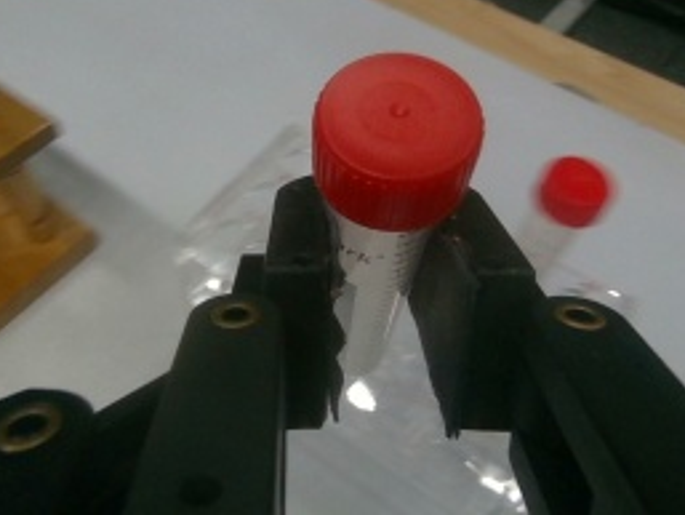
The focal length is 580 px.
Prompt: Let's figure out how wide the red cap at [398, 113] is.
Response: About 2.0 centimetres.

